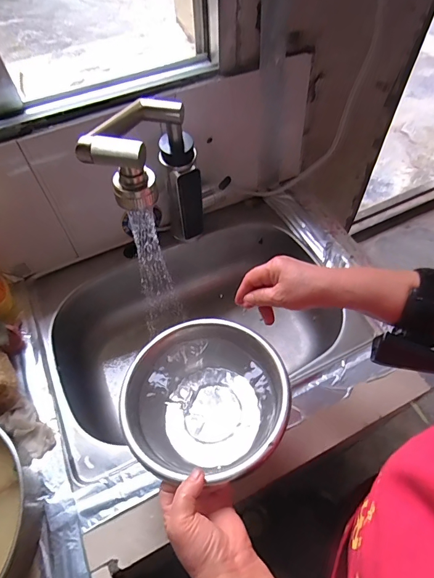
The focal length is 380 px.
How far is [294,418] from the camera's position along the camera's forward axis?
1.780 feet

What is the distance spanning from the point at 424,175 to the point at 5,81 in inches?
85.36

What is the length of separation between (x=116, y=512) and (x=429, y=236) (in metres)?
1.76

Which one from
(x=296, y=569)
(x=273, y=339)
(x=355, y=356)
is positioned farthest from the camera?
(x=296, y=569)

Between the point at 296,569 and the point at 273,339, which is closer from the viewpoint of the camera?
the point at 273,339

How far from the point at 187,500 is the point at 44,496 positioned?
0.830ft

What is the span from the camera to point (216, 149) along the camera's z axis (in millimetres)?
673

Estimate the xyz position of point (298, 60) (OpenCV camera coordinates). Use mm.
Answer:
(132, -371, 622)

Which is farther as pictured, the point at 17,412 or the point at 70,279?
the point at 70,279

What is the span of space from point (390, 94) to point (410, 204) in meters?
1.09

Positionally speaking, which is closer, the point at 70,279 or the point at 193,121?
the point at 193,121

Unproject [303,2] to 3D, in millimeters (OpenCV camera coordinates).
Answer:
(126, -416, 557)

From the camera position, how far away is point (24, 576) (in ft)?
1.77

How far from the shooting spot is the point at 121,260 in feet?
2.38

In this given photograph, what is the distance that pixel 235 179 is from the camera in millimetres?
741

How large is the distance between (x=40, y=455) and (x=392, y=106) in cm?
95.9

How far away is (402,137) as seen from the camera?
229.4 cm

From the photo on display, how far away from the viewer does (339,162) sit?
94.6 centimetres

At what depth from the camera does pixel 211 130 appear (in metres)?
0.64

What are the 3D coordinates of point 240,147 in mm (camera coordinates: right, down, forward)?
(44, -263, 713)

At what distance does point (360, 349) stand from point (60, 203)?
1.846 ft

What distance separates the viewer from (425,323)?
1.244 feet

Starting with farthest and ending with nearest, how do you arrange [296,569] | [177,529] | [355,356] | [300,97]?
[296,569] > [300,97] > [355,356] > [177,529]
